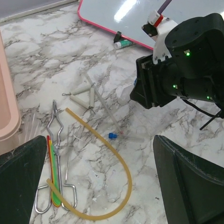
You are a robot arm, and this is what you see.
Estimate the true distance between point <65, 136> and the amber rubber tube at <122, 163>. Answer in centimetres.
13.9 cm
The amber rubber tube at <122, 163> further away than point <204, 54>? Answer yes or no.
yes
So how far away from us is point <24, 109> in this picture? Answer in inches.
18.0 in
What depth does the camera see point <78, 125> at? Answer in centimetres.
46.5 cm
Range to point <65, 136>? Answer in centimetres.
44.5 cm
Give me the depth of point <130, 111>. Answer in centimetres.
51.6 cm
